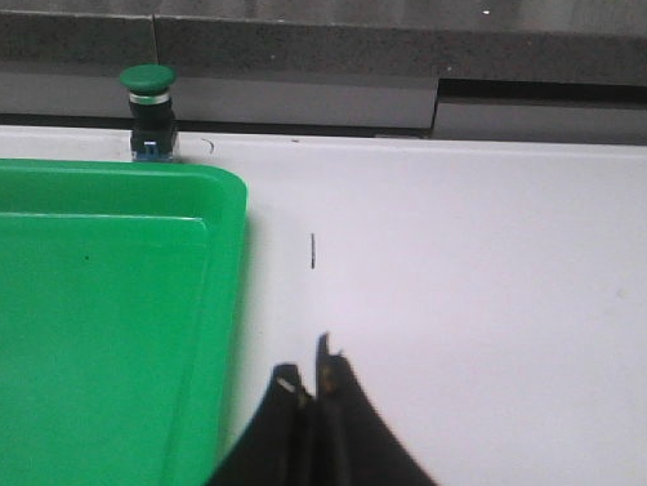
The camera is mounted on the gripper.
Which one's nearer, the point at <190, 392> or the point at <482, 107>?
point at <190, 392>
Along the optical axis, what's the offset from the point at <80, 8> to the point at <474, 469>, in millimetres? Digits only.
-203
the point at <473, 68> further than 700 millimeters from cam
No.
